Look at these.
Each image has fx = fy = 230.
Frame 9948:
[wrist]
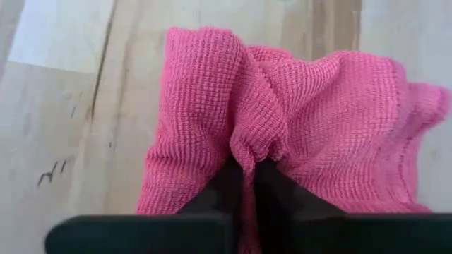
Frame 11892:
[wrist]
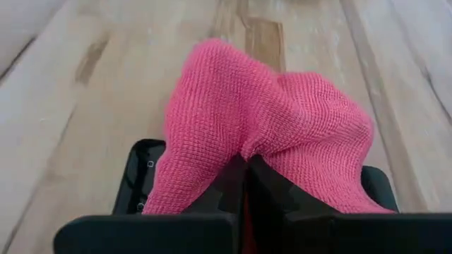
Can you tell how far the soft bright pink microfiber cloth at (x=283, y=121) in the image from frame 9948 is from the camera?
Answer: 3.6 inches
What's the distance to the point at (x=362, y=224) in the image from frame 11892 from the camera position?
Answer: 1.3 inches
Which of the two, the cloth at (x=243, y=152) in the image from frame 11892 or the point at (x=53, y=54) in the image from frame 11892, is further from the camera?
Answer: The point at (x=53, y=54) in the image from frame 11892
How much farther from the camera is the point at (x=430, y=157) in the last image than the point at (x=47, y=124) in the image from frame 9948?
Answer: 2.4 inches
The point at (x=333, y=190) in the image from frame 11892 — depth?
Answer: 3.8 inches
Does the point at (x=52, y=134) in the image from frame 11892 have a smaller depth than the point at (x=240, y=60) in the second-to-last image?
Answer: No
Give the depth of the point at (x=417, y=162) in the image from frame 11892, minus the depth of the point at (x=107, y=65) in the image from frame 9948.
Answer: 2.1 inches
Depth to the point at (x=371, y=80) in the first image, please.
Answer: 3.8 inches
